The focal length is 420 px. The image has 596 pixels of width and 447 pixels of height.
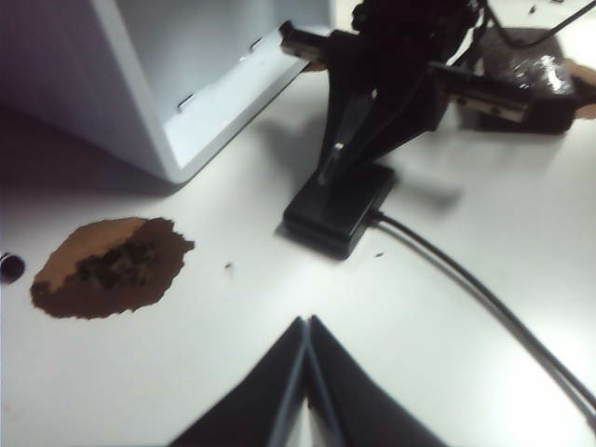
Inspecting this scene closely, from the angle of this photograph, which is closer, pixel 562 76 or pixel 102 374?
pixel 102 374

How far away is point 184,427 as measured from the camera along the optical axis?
22.7 centimetres

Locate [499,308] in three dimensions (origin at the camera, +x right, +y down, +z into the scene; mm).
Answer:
(110, 48, 242)

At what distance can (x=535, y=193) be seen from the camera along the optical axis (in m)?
0.293

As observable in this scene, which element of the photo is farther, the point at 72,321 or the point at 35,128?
the point at 35,128

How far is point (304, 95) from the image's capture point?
37.5 cm

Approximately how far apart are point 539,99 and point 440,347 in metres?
0.200

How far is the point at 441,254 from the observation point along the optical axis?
264 mm

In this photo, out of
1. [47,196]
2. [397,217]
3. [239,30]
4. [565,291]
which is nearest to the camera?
[565,291]

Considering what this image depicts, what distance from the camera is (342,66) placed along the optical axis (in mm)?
245

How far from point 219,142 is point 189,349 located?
16.3 cm

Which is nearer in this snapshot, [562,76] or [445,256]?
[445,256]

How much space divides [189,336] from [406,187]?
0.583 ft

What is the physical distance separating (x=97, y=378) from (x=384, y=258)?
0.613 ft

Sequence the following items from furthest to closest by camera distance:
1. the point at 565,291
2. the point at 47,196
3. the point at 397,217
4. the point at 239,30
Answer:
the point at 239,30 > the point at 47,196 > the point at 397,217 > the point at 565,291

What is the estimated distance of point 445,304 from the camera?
0.250 meters

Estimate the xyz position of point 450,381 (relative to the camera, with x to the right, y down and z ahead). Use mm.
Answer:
(77, 84, 227)

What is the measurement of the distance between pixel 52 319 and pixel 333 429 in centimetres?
26.7

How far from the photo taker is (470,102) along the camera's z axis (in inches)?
9.39

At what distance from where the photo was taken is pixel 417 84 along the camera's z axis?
0.752 ft

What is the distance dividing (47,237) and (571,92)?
396 millimetres

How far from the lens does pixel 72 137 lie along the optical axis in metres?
0.373

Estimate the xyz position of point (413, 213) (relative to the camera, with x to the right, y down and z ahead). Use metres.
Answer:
(0.074, -0.008, 0.290)
